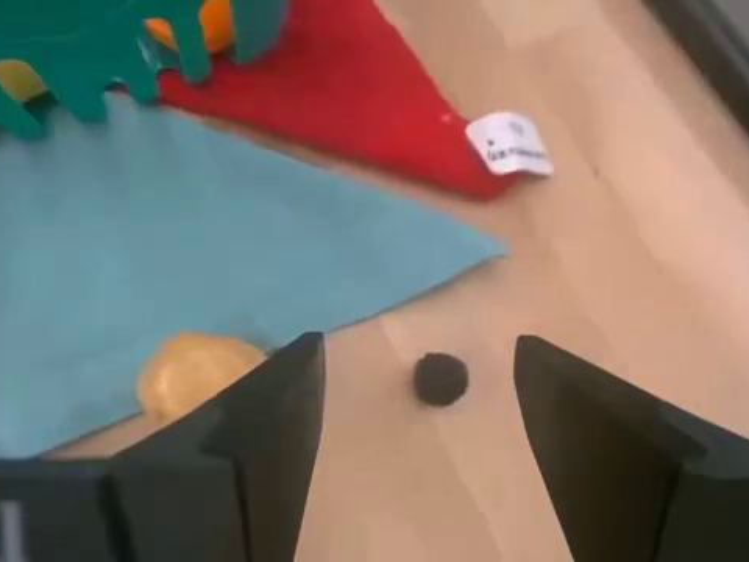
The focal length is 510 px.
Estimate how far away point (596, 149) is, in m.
0.276
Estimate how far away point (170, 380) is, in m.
0.183
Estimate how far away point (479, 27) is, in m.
0.293
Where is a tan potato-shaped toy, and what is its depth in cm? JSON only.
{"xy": [200, 361], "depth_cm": 18.6}
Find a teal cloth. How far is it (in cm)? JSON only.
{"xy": [89, 241], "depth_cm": 22.4}
